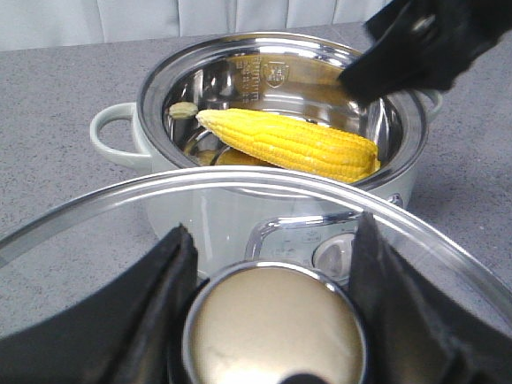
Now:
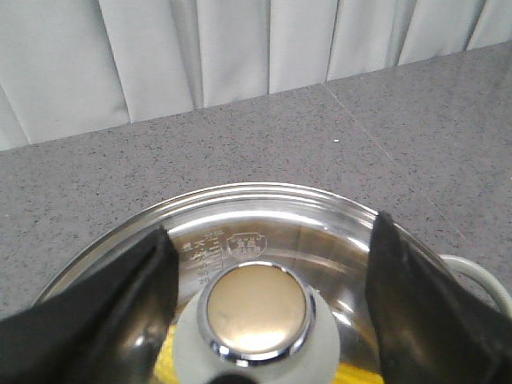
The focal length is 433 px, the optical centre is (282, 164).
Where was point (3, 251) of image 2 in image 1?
[95, 99]
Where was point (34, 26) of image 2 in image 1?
out of view
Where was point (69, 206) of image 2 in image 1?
[139, 79]
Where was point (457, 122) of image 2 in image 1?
hidden
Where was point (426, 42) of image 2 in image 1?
hidden
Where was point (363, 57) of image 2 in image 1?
[363, 6]
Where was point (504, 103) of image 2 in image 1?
hidden
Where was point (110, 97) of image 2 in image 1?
[168, 11]
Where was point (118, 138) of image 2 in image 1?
[171, 44]
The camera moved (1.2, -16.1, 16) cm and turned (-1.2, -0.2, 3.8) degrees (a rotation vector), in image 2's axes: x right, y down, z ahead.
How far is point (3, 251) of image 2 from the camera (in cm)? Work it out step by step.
In image 1: (95, 99)
Lens distortion: small
Corrected for the turn = (95, 99) rotated by (1.2, 0.2, -3.8) degrees = (92, 102)
Shift in y = 102 - 251 = -149 px
Pixels from centre = 102 - 164 = -62 px
Depth = (focal length * move down - pixels from centre * move ahead) / shift = (433 * (-16.1) - (-62) * 16) / (-149) = (-6971.3 - (-992)) / (-149) = -5979.3 / (-149) = 40.1 cm
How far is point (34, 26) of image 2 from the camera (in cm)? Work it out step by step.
In image 1: out of view, so can't triangulate
Estimated depth ~ 42.6 cm
